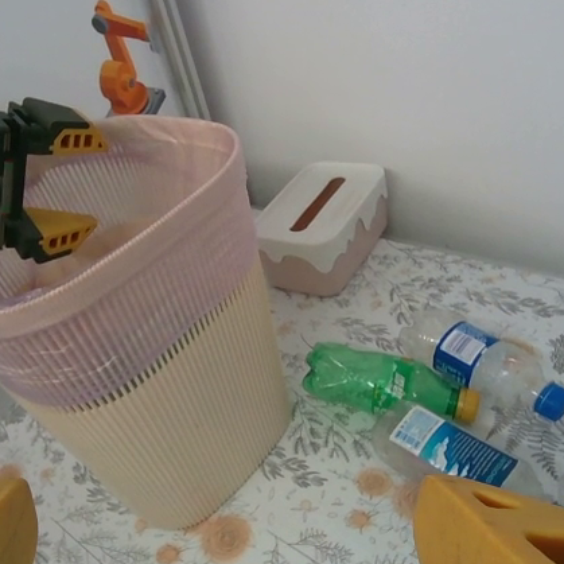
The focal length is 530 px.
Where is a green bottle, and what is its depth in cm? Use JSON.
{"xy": [369, 380], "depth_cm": 49.7}
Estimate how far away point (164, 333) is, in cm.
36.1
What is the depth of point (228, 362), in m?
0.425
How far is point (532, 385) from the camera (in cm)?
46.1
